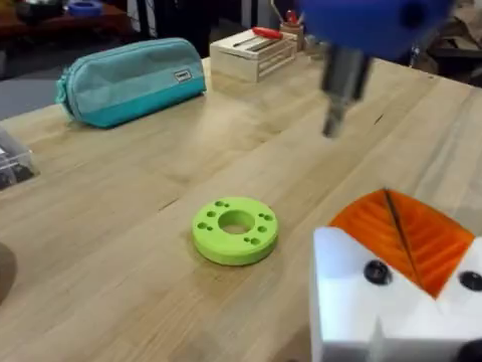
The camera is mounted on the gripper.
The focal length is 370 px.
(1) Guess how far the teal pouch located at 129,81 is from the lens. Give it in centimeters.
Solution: Roughly 53.3 centimeters
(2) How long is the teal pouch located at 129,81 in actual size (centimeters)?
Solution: Roughly 22.1 centimeters
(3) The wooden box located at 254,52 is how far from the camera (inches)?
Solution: Roughly 26.9 inches
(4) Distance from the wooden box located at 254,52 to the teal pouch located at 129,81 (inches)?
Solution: Roughly 9.6 inches
